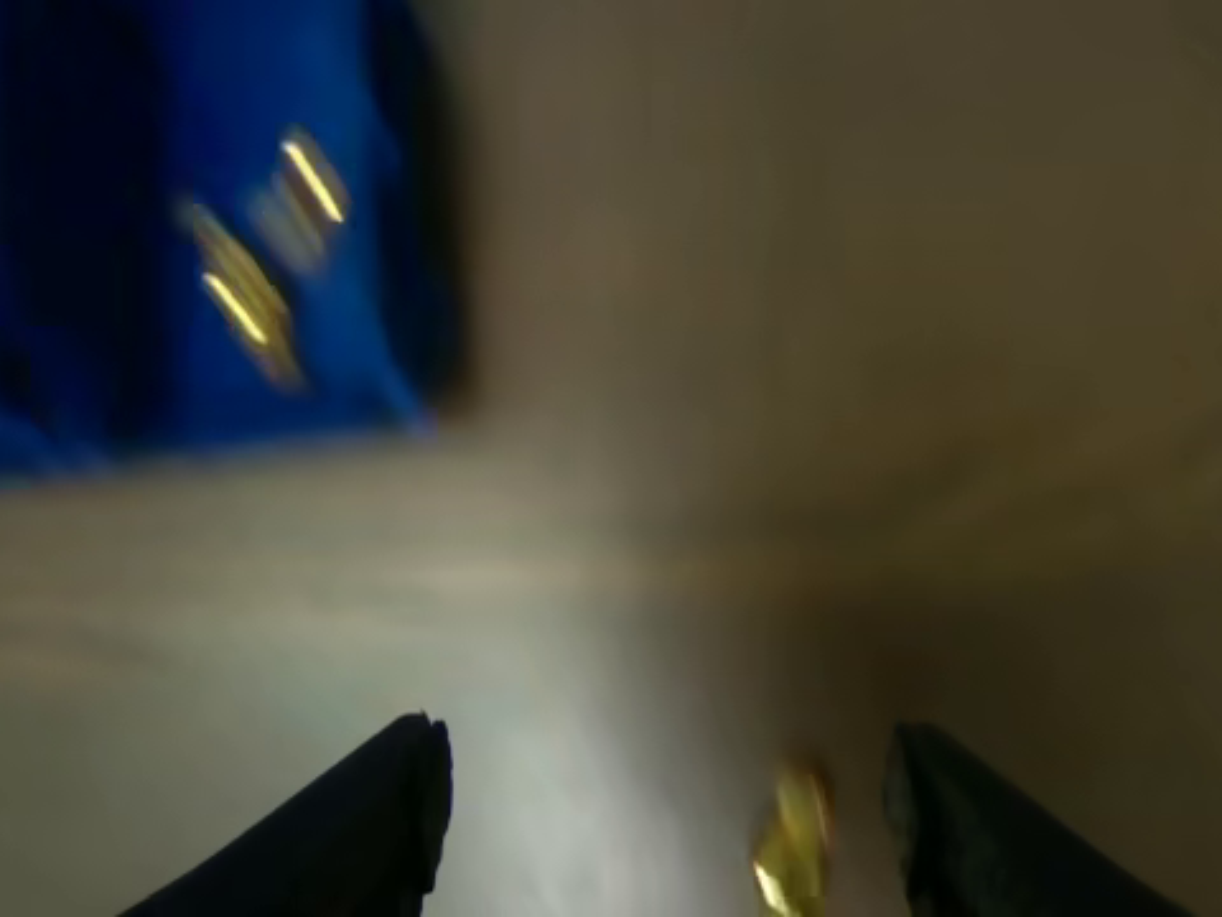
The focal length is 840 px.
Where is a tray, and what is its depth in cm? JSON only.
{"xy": [98, 383], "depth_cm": 22.7}
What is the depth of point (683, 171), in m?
0.274
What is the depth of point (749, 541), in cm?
25.8
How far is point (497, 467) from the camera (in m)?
0.260
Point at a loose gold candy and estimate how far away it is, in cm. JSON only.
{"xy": [790, 829], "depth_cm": 24.6}
